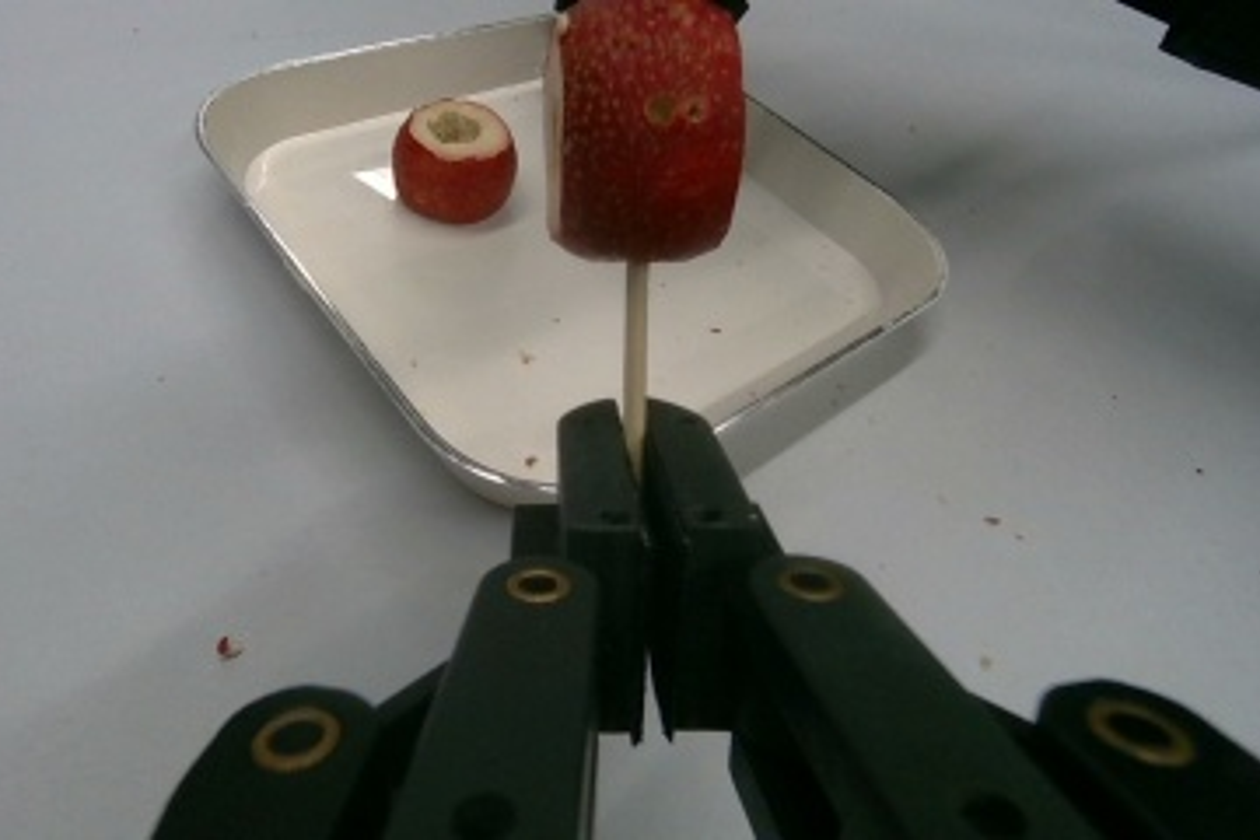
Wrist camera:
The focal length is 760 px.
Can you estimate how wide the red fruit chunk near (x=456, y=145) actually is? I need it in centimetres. Approximately 3.0 centimetres.
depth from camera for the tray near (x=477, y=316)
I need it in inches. Approximately 6.9 inches.
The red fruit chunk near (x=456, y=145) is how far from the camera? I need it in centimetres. Approximately 18.3 centimetres.
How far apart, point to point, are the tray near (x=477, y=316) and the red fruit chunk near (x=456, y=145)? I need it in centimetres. Approximately 4.3 centimetres.
